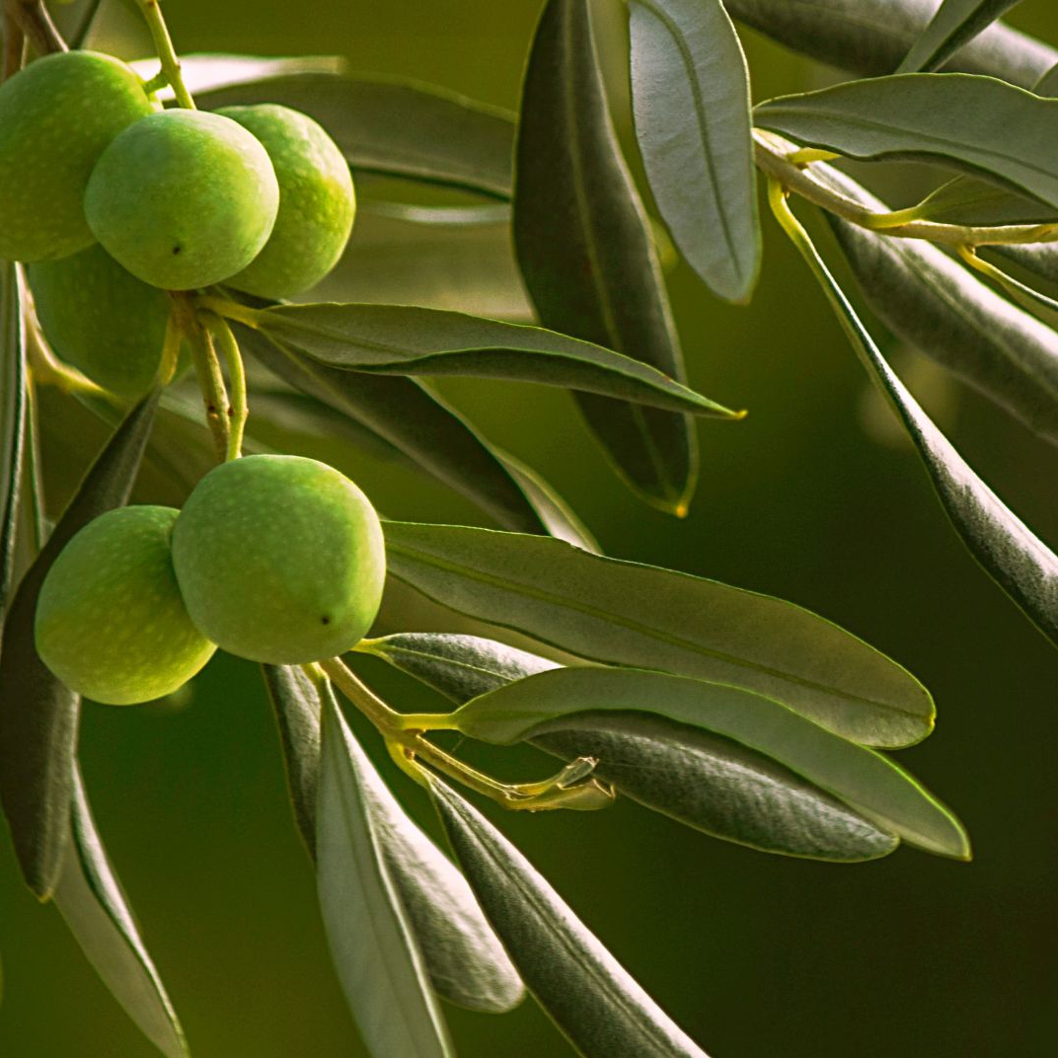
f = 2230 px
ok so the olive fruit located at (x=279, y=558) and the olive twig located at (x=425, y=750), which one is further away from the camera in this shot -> the olive twig
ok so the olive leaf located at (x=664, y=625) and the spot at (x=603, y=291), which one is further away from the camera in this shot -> the spot at (x=603, y=291)
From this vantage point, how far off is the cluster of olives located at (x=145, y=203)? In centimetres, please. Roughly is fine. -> around 19cm
